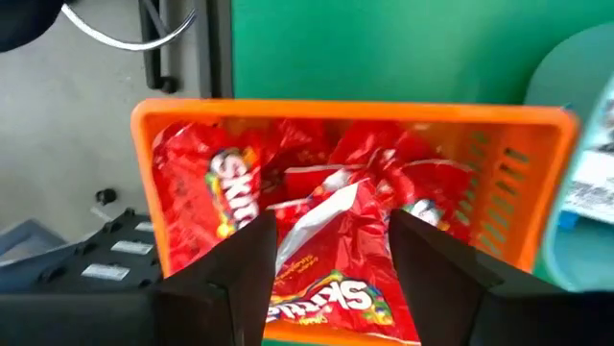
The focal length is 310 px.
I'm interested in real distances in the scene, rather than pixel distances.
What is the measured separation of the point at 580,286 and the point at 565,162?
2.02 inches

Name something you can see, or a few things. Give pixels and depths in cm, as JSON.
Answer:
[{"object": "orange tray", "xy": [345, 114], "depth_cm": 10.4}, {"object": "crumpled red packet", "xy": [331, 226], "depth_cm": 12.8}]

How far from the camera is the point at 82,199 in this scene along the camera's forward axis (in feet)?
4.100

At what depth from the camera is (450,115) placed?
0.100 m

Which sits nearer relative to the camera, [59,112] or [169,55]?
[169,55]

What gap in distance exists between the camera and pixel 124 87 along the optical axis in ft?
3.501

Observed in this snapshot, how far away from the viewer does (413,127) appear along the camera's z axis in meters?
0.139

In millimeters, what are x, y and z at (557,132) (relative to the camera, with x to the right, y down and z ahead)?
(82, -13, 100)

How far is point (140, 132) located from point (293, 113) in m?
0.057

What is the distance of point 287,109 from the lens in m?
0.105

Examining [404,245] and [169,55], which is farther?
[169,55]

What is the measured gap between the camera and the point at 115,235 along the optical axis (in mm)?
370

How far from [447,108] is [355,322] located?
10.0cm

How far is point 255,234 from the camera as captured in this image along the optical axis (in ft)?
0.266

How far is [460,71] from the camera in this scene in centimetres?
14.7

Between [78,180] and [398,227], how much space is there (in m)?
1.453

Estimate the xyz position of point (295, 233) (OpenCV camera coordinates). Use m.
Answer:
(-0.004, 0.024, 0.127)

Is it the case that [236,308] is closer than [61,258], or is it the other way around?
[236,308]
